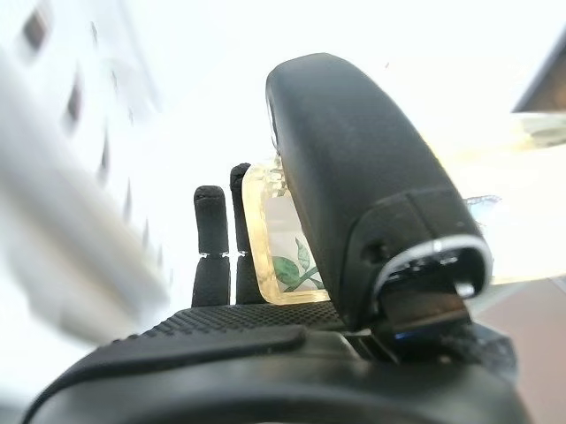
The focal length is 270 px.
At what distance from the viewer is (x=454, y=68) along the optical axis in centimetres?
25.7

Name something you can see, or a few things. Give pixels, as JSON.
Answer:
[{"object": "bottle", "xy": [275, 258]}]
